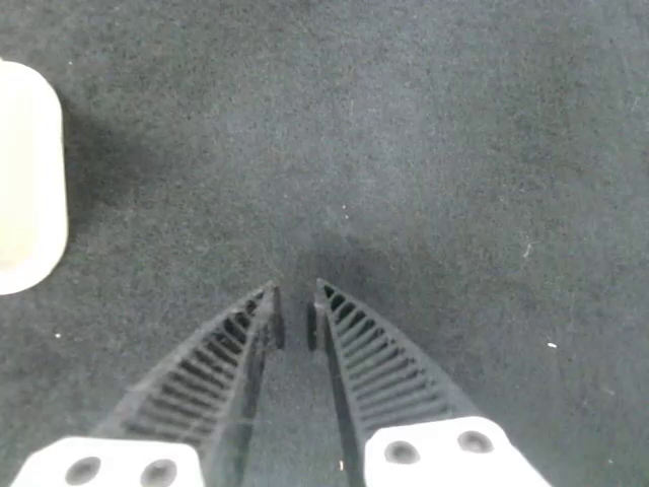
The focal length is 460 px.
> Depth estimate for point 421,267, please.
15 centimeters, roughly.
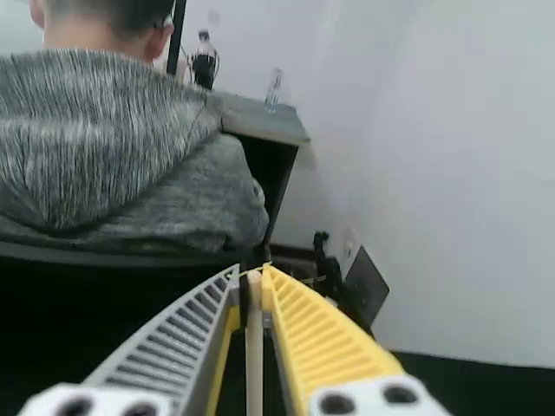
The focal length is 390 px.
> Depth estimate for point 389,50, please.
134 centimeters, roughly.
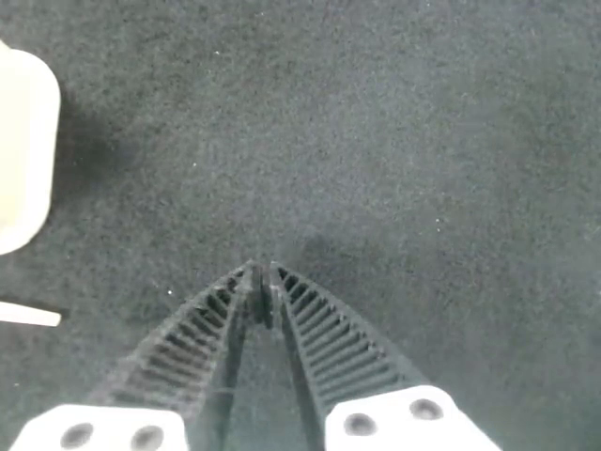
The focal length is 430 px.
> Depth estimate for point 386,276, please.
14 centimeters, roughly.
